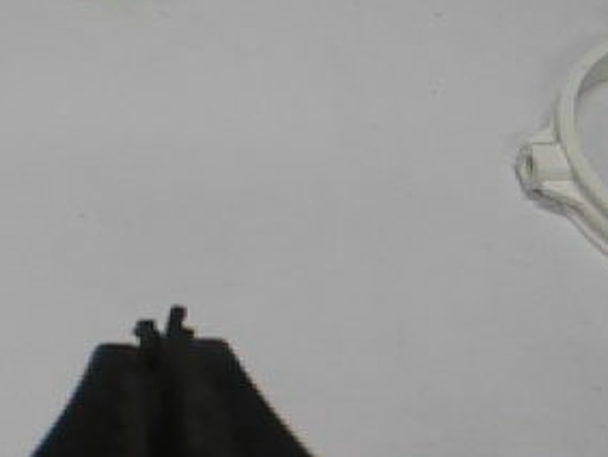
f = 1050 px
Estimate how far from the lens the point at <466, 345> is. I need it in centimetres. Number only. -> 38.0
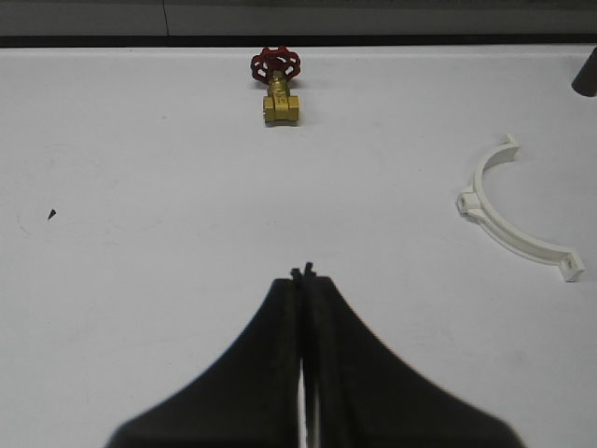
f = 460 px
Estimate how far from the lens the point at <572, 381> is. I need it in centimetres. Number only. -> 32.2
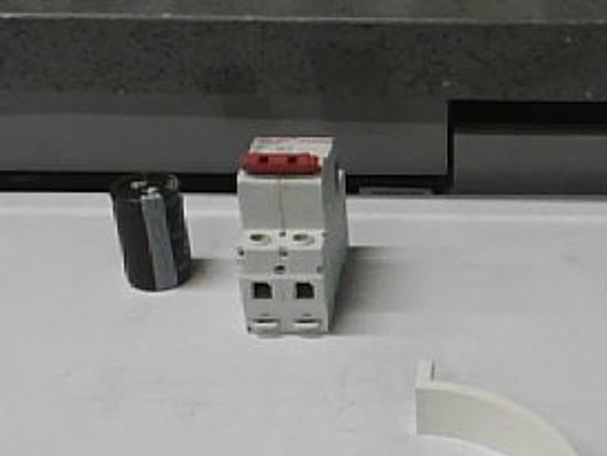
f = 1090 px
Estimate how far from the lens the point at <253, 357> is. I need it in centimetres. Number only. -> 45.1
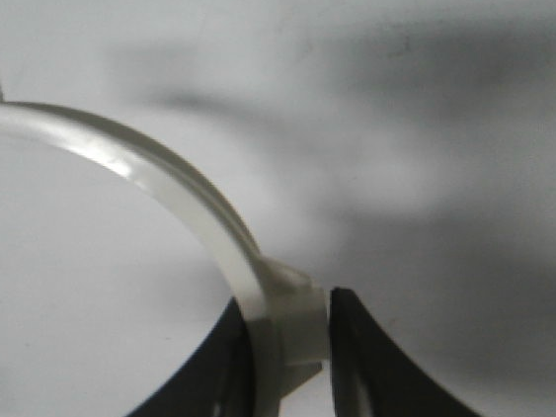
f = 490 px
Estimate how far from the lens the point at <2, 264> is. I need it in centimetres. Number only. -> 18.3
